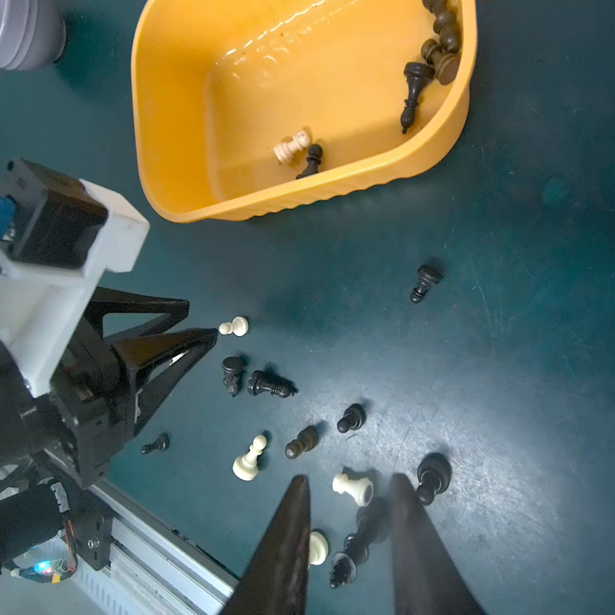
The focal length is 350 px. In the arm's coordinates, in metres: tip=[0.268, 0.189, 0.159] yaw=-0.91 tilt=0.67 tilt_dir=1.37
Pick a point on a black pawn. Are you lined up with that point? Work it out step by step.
Black pawn: at (306, 441)
Where the gripper would land if lowered vertically: (444, 388)
Gap right in the image ≈ -0.103 m
Gap up in the image ≈ -0.048 m
Image right, in the arm's axes = (cos(yaw), sin(yaw)) = (cos(-0.91), sin(-0.91)) = (0.614, -0.790)
Image up, in the arm's axes = (-sin(yaw), cos(yaw)) = (0.790, 0.614)
Move = gap right * image right + gap up * image up = -0.103 * (0.614, -0.790) + (-0.048) * (0.790, 0.614) = (-0.101, 0.052) m
New position = tip + move = (0.268, 0.189) + (-0.101, 0.052) = (0.167, 0.241) m
Length of the move = sqrt((-0.101)^2 + 0.052^2) = 0.114 m
Lined up (within 0.02 m)? 0.114 >= 0.02, so no
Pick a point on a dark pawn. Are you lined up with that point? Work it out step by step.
Dark pawn: at (436, 468)
Where the gripper would land if lowered vertically: (444, 388)
Gap right in the image ≈ -0.004 m
Gap up in the image ≈ -0.049 m
Image right, in the arm's axes = (cos(yaw), sin(yaw)) = (cos(-0.91), sin(-0.91)) = (0.614, -0.790)
Image up, in the arm's axes = (-sin(yaw), cos(yaw)) = (0.790, 0.614)
Move = gap right * image right + gap up * image up = -0.004 * (0.614, -0.790) + (-0.049) * (0.790, 0.614) = (-0.041, -0.027) m
New position = tip + move = (0.268, 0.189) + (-0.041, -0.027) = (0.227, 0.162) m
Length of the move = sqrt((-0.041)^2 + (-0.027)^2) = 0.049 m
Lined up (within 0.02 m)? 0.049 >= 0.02, so no
